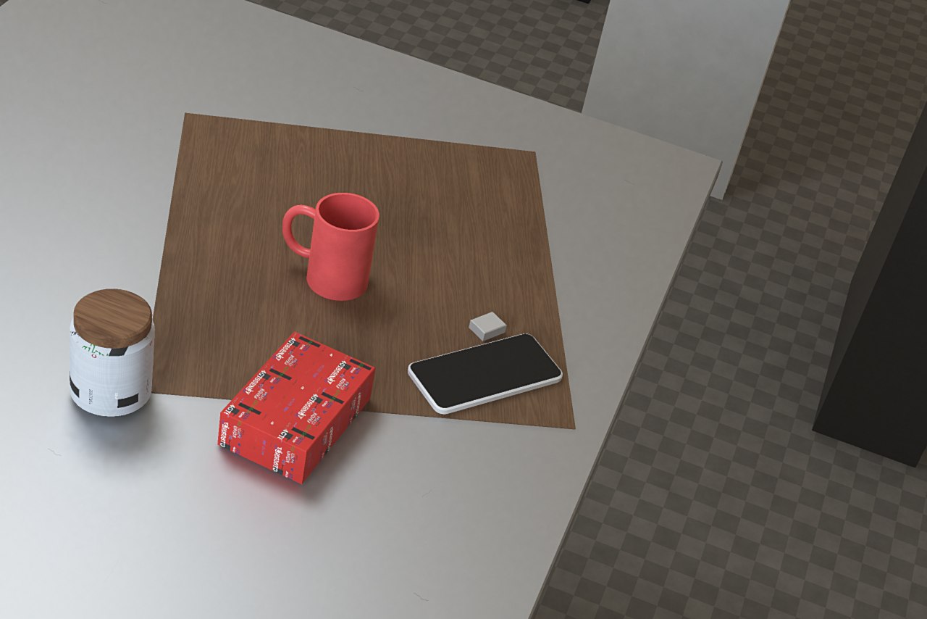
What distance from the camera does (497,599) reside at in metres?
1.402

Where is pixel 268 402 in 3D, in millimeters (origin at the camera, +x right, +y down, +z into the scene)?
(-185, 88, 1479)

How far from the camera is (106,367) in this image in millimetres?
1443

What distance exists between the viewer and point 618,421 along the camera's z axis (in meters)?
2.939

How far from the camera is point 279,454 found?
4.776 ft

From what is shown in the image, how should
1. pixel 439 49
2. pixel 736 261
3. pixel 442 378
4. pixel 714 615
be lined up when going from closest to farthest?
pixel 442 378
pixel 714 615
pixel 736 261
pixel 439 49

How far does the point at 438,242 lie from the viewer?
178.4cm

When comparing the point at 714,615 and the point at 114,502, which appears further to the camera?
the point at 714,615

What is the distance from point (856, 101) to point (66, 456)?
2980 mm

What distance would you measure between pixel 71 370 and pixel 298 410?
21.7 centimetres

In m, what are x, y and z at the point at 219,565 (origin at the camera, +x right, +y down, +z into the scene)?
(-0.215, 0.226, 1.379)

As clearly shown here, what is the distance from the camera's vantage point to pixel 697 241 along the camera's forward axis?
342.4 cm

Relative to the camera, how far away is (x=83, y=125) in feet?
6.050

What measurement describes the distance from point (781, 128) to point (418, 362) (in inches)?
95.74

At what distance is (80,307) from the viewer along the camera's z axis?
1.448 metres

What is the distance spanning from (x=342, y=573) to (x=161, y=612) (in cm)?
16.5

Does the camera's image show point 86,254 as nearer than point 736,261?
Yes

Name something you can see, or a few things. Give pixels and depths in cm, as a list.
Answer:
- jar (111, 352): 143.5 cm
- phone (484, 373): 161.5 cm
